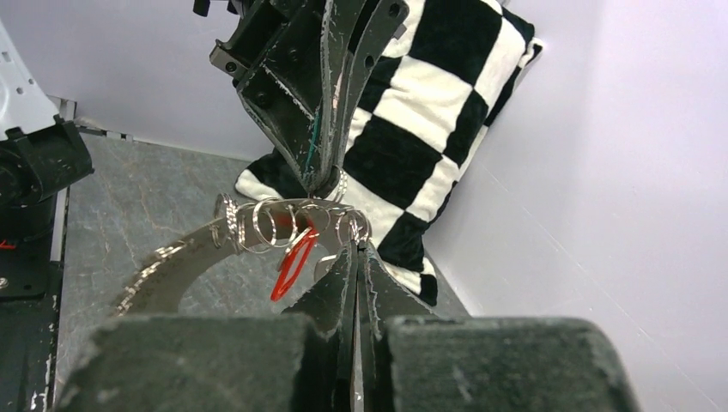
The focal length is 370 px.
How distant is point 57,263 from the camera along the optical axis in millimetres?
427

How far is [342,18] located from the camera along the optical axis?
185 mm

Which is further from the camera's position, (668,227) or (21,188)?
(668,227)

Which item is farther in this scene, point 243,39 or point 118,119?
point 118,119

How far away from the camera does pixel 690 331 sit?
1.850 feet

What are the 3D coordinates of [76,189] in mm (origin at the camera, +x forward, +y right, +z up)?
(517, -401, 25)

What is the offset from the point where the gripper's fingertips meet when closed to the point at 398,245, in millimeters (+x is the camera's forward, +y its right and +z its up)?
(592, 75, -59)

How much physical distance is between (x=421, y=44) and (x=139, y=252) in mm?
575

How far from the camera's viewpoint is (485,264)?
0.827 metres

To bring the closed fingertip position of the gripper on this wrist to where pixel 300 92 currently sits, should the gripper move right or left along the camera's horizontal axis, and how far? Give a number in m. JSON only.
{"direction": "left", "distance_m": 0.031}

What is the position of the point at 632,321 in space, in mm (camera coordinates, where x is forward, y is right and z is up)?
(618, 454, -192)

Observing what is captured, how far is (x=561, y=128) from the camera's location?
2.421 feet

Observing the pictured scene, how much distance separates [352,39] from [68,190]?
0.521 m

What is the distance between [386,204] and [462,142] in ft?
0.682

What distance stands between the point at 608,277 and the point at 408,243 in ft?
1.181

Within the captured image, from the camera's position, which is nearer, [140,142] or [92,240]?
[92,240]

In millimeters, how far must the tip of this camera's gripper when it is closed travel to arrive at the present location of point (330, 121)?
66

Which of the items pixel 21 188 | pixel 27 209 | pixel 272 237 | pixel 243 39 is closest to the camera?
pixel 272 237

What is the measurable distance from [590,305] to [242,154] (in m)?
0.780

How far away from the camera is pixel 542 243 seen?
0.741 metres

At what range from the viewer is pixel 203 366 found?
0.031 metres

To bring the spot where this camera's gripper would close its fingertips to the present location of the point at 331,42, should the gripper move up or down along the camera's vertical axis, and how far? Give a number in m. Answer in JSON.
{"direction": "up", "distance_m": 0.098}

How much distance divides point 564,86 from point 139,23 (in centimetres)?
79.0

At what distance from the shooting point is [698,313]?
1.837 feet

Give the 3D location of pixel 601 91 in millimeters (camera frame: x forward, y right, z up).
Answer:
(691, 449, 218)

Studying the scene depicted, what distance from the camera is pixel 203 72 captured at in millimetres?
707

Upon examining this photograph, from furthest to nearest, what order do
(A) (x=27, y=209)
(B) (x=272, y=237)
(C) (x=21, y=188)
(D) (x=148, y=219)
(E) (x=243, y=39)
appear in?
1. (D) (x=148, y=219)
2. (A) (x=27, y=209)
3. (C) (x=21, y=188)
4. (E) (x=243, y=39)
5. (B) (x=272, y=237)
